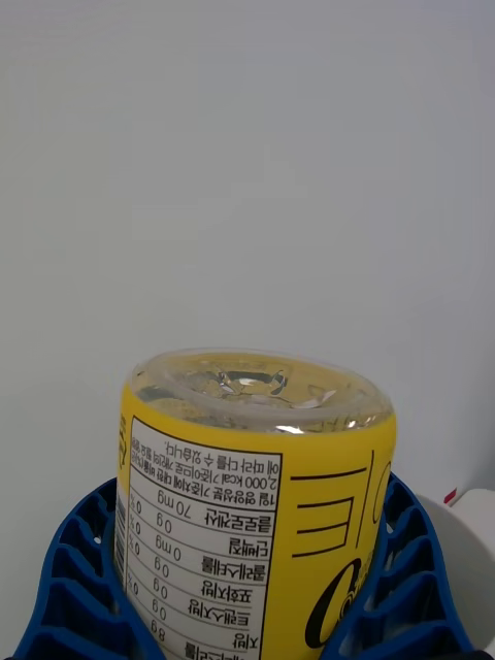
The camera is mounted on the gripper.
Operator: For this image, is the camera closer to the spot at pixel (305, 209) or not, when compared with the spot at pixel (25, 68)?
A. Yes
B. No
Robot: B. No
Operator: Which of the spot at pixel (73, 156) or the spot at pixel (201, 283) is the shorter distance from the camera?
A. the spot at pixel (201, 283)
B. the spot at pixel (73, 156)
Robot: B. the spot at pixel (73, 156)
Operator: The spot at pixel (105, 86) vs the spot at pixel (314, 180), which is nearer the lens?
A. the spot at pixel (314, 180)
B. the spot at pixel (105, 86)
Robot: B. the spot at pixel (105, 86)
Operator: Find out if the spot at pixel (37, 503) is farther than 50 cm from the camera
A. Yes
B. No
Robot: B. No
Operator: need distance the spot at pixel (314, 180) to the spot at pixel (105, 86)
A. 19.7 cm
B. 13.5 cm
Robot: A. 19.7 cm
